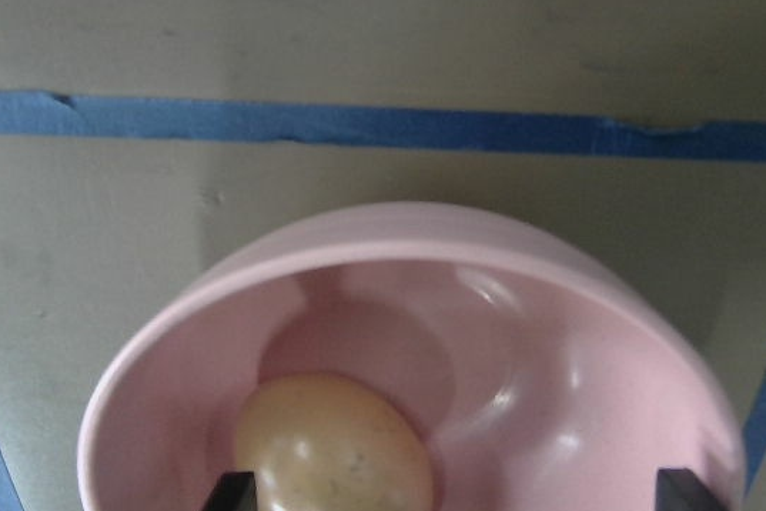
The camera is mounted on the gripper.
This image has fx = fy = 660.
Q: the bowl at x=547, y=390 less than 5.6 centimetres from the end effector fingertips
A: Yes
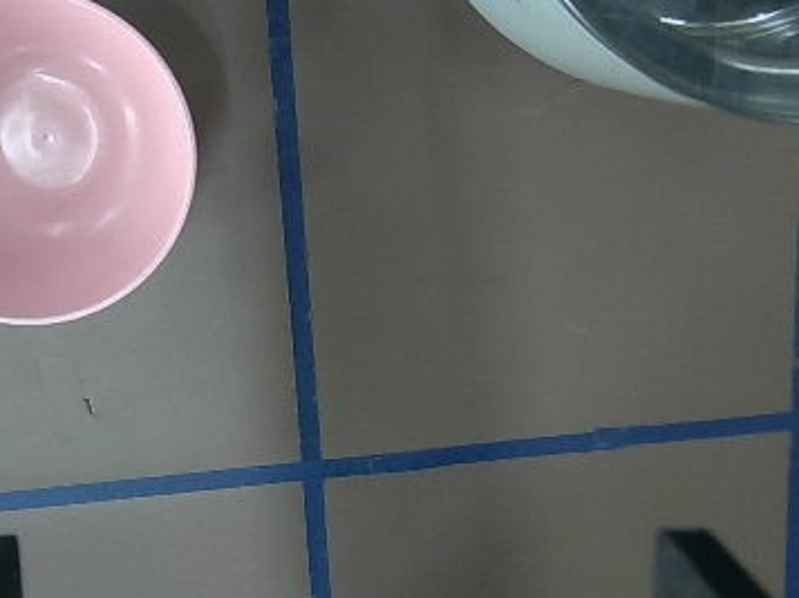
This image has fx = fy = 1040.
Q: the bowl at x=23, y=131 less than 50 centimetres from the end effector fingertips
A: Yes
